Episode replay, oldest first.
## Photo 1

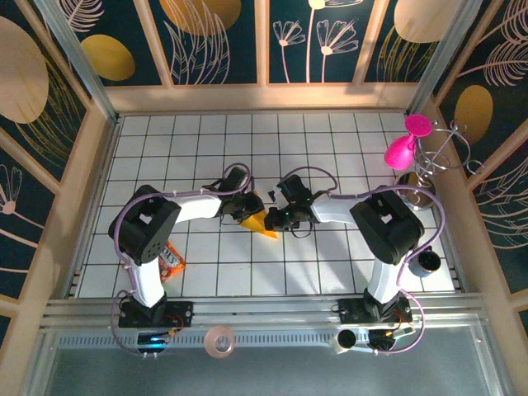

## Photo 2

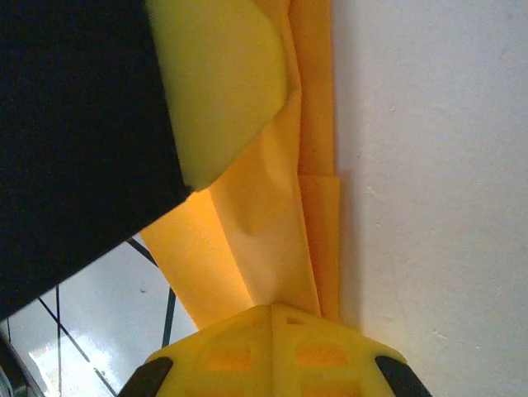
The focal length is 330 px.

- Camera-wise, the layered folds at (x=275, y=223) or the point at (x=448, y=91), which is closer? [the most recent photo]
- The point at (x=448, y=91).
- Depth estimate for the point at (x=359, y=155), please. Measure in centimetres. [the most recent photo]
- 7 centimetres.
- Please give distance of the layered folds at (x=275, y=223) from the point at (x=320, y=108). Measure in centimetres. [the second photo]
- 3 centimetres.
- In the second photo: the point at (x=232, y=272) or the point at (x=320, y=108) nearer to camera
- The point at (x=320, y=108).
